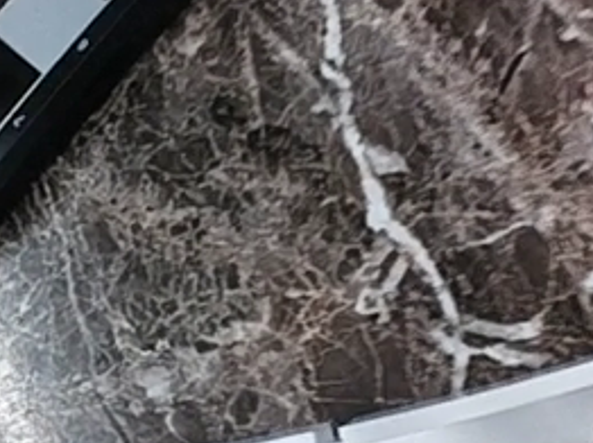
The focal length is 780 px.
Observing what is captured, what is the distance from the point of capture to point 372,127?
0.774 feet

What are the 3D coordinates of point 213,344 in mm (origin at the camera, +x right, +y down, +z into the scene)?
(-24, 37, 229)

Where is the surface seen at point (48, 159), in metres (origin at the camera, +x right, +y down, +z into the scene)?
(-0.081, -0.020, 0.245)

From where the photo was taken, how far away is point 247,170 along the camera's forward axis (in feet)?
0.783

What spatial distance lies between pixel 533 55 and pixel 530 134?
0.086 feet

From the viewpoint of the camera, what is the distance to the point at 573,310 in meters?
0.217

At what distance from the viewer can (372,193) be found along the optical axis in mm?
232

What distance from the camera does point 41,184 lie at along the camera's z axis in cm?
24.7

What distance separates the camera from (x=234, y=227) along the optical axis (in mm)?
236

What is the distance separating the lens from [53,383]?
0.765 ft

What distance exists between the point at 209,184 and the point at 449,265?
0.253 feet

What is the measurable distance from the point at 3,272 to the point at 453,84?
0.515ft

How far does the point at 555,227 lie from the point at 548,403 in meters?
0.052

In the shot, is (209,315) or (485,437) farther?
(209,315)

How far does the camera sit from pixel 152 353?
23.1 centimetres

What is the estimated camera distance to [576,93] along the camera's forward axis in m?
0.229

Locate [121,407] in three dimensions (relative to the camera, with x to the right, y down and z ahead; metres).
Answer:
(-0.053, 0.057, 0.229)

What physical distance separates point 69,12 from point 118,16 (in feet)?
0.061

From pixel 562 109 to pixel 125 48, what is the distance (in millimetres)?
140

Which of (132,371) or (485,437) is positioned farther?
(132,371)
